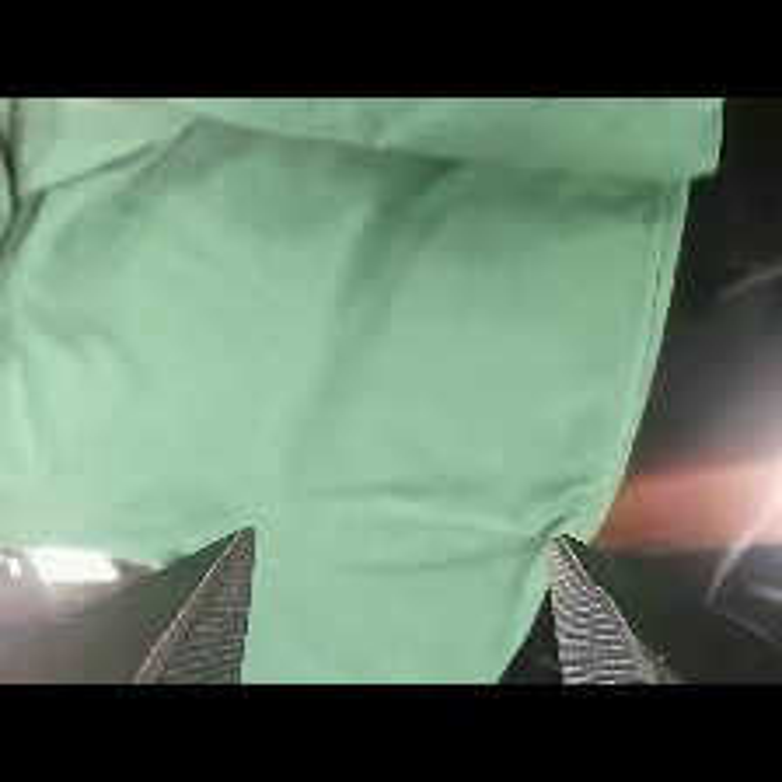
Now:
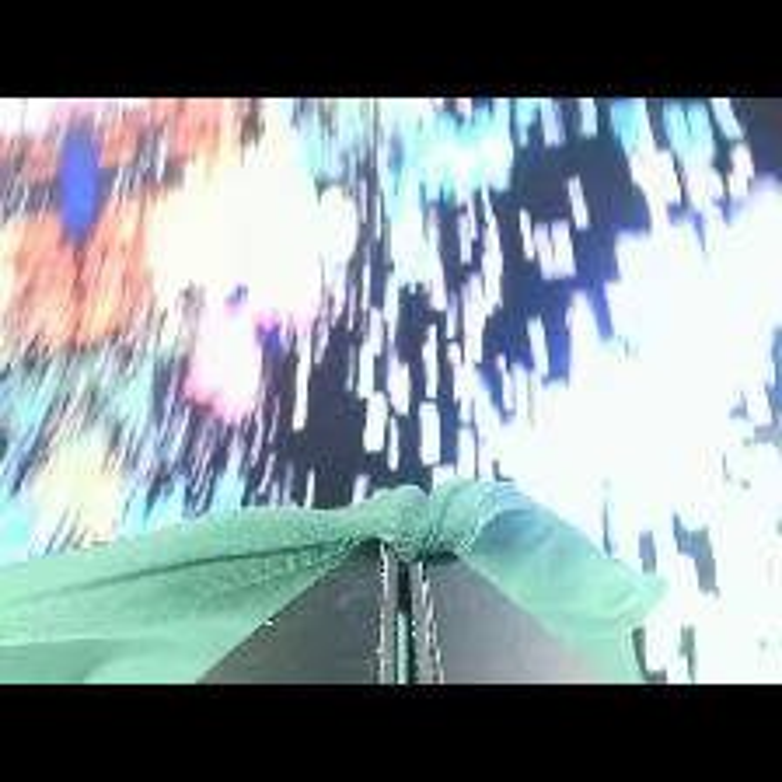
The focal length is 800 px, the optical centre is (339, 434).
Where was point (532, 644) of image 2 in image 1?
on the gripper
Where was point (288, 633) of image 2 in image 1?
on the gripper
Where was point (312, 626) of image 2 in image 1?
on the gripper
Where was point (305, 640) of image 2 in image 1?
on the gripper
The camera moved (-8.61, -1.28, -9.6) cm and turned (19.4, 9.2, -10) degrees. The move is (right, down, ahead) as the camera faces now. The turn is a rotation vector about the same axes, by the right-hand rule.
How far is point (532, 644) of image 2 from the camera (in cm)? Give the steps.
Same point in image 1: it moves with the camera, so can't triangulate
Estimated depth: about 11.0 cm
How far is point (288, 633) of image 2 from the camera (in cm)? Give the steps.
Same point in image 1: it moves with the camera, so can't triangulate
Estimated depth: about 11.2 cm
